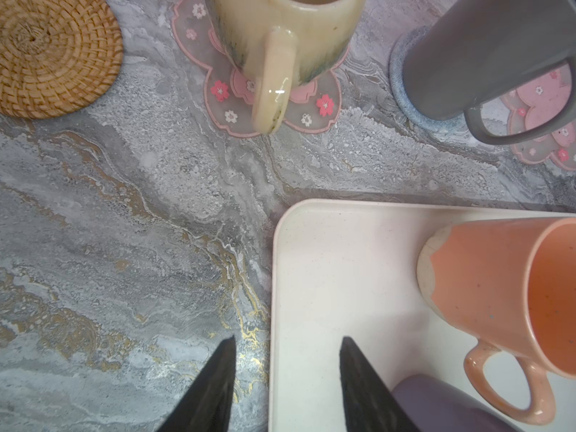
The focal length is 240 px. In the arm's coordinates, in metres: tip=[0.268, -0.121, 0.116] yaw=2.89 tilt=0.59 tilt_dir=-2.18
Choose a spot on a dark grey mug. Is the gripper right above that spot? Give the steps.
Dark grey mug: pixel (493, 44)
Spot straight below the gripper: (255, 289)
Error right in the picture ≈ 0.150 m
Error up in the picture ≈ 0.163 m
Picture right, in the arm's axes = (cos(yaw), sin(yaw)) = (cos(2.89), sin(2.89)) = (-0.969, 0.249)
Picture up, in the arm's axes = (-sin(yaw), cos(yaw)) = (-0.249, -0.969)
Move = error right × picture right + error up × picture up = 0.150 × (-0.969, 0.249) + 0.163 × (-0.249, -0.969) = (-0.186, -0.121) m
Target = tip + move = (0.268, -0.121) + (-0.186, -0.121) = (0.082, -0.242) m
Distance to move = √((-0.186)² + (-0.121)²) = 0.222 m
Lined up (within 0.02 m)? 0.222 ≥ 0.02, so no
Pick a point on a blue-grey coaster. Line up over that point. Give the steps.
Blue-grey coaster: pixel (438, 126)
Spot straight below the gripper: (255, 289)
Error right in the picture ≈ 0.182 m
Error up in the picture ≈ 0.143 m
Picture right, in the arm's axes = (cos(yaw), sin(yaw)) = (cos(2.89), sin(2.89)) = (-0.969, 0.249)
Picture up, in the arm's axes = (-sin(yaw), cos(yaw)) = (-0.249, -0.969)
Move = error right × picture right + error up × picture up = 0.182 × (-0.969, 0.249) + 0.143 × (-0.249, -0.969) = (-0.212, -0.093) m
Target = tip + move = (0.268, -0.121) + (-0.212, -0.093) = (0.056, -0.214) m
Distance to move = √((-0.212)² + (-0.093)²) = 0.232 m
Lined up to begin with (within 0.02 m)? 0.232 ≥ 0.02, so no
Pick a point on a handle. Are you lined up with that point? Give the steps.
Handle: pixel (472, 116)
Spot straight below the gripper: (255, 289)
Error right in the picture ≈ 0.183 m
Error up in the picture ≈ 0.138 m
Picture right, in the arm's axes = (cos(yaw), sin(yaw)) = (cos(2.89), sin(2.89)) = (-0.969, 0.249)
Picture up, in the arm's axes = (-sin(yaw), cos(yaw)) = (-0.249, -0.969)
Move = error right × picture right + error up × picture up = 0.183 × (-0.969, 0.249) + 0.138 × (-0.249, -0.969) = (-0.212, -0.088) m
Target = tip + move = (0.268, -0.121) + (-0.212, -0.088) = (0.056, -0.209) m
Distance to move = √((-0.212)² + (-0.088)²) = 0.230 m
Lined up (within 0.02 m)? 0.230 ≥ 0.02, so no
